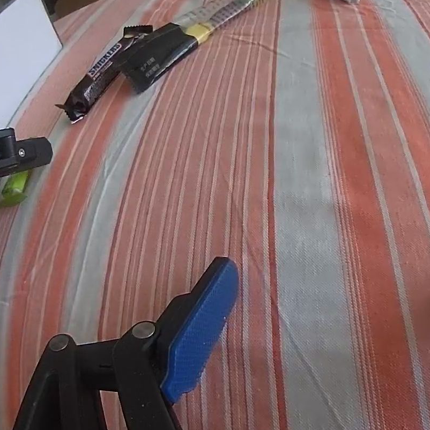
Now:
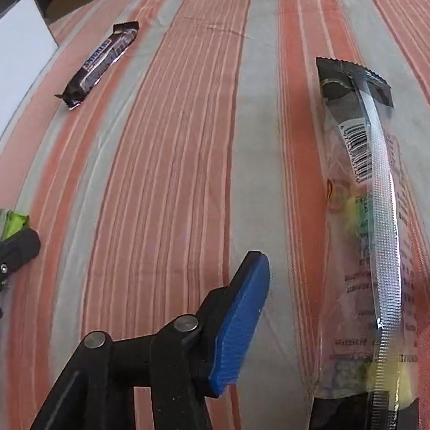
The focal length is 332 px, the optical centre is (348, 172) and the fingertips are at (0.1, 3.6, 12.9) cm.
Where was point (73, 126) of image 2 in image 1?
[75, 144]
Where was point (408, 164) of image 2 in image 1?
out of view
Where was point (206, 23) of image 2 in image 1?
[230, 33]
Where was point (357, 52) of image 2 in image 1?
[411, 83]
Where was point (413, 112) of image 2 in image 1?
out of view
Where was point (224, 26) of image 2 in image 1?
[252, 37]
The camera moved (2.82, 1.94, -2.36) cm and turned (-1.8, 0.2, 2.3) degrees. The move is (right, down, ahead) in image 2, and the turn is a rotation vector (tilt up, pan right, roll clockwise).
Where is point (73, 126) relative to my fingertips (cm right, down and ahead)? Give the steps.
Match in image 1: (75, 144)
Lens distortion: too large to triangulate
Depth ≈ 19.5 cm
Right of the camera ≈ -22.1 cm
Down from the camera ≈ -3.7 cm
From the fingertips = (right, down, depth) − fingertips = (-22.1, -3.7, 19.5) − (0.1, 3.6, 12.9) = (-22.2, -7.3, 6.6) cm
If I closed now, would that point be between the fingertips? no
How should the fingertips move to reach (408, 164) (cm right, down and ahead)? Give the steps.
Match in image 1: out of view, so can't triangulate
Depth ≈ 15.5 cm
Right of the camera = (x − centre x) × depth ÷ focal length = (408 − 348) × 15.5 ÷ 332 = 2.8 cm
Down from the camera = (y − centre y) × depth ÷ focal length = (164 − 172) × 15.5 ÷ 332 = -0.4 cm
From the fingertips = (right, down, depth) − fingertips = (2.8, -0.4, 15.5) − (0.1, 3.6, 12.9) = (2.7, -4.0, 2.6) cm
If I closed now, would that point be between the fingertips? no
